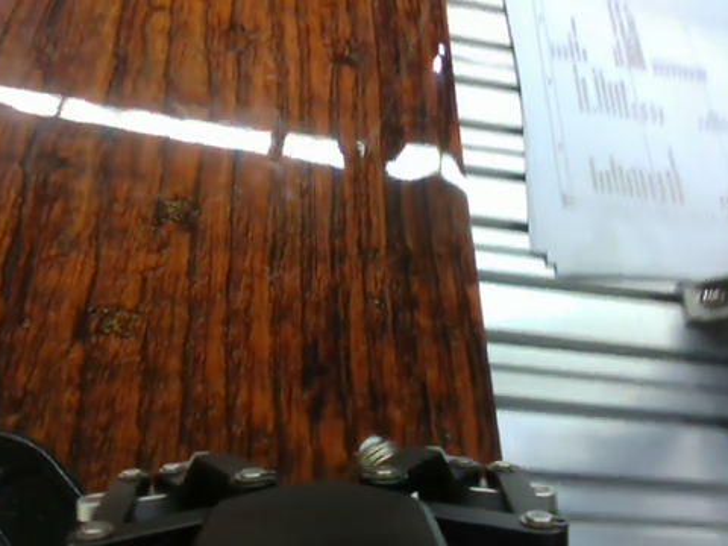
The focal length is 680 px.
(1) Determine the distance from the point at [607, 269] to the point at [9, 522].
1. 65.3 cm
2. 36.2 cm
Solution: 2
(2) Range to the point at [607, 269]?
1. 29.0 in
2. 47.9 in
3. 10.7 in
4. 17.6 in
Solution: 4
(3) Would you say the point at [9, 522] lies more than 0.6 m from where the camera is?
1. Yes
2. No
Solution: 2
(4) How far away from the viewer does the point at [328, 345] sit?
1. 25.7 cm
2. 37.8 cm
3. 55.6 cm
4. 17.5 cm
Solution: 2
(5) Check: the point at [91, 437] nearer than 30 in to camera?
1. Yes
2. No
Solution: 1
